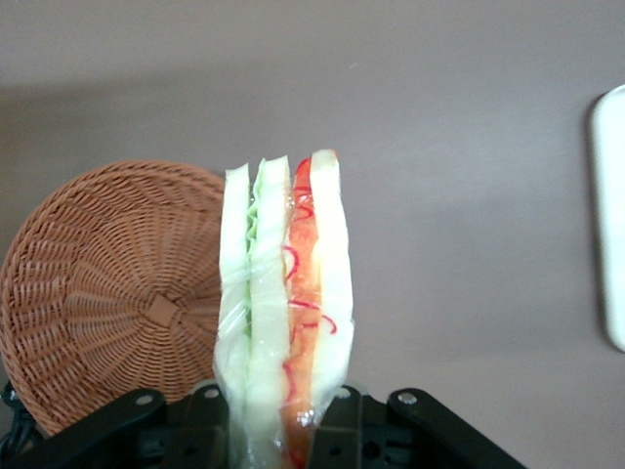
Prompt: What's the range from the camera to point column 591, row 118?
Response: 37.1 centimeters

Prompt: Tell me how far into the scene the weave at column 116, row 283 sits, measured from the camera.
Response: 38.6 centimeters

Prompt: I'd like the distance from the camera to point column 4, row 254.
Response: 40.6 centimeters

Prompt: Looking at this photo, what's the depth of point column 478, row 73?
Response: 37.5 centimeters

Prompt: Checking: how far is point column 606, row 285 from my camera right now?
Response: 37.6 centimeters

